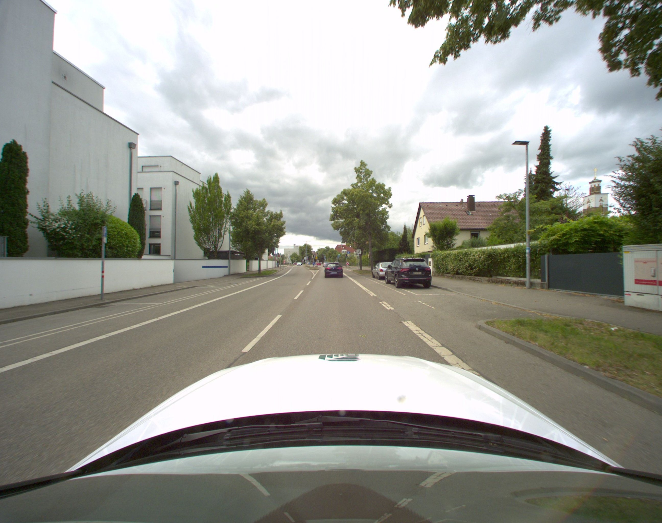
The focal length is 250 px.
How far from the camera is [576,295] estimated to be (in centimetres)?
816

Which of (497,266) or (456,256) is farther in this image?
(456,256)

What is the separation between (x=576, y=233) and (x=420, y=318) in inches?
322

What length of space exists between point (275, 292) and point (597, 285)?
41.5ft

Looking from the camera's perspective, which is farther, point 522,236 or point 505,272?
point 522,236

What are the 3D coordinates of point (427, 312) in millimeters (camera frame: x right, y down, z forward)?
(2681, 1508, 7242)

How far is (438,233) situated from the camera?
24613 millimetres

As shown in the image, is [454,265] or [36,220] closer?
[36,220]

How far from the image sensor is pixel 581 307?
22.0 ft

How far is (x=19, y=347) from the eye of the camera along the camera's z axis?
4.81 metres

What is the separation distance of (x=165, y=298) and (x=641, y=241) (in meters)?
16.8

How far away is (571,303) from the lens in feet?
23.8

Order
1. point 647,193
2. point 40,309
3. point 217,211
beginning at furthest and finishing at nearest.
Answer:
point 217,211
point 40,309
point 647,193

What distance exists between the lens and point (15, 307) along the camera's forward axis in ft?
27.0

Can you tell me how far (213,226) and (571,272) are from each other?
2882 cm

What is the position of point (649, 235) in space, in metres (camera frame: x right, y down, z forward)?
(8.21, -0.63, 6.48)

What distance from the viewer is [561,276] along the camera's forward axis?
9.38 metres

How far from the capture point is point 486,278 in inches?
519

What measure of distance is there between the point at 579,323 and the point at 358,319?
472 cm

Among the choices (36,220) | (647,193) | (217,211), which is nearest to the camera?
(647,193)

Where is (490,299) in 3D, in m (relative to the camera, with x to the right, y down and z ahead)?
(5.65, 1.43, 9.01)

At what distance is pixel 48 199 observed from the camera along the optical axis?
1138 centimetres

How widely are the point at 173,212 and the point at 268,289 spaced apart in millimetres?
18422
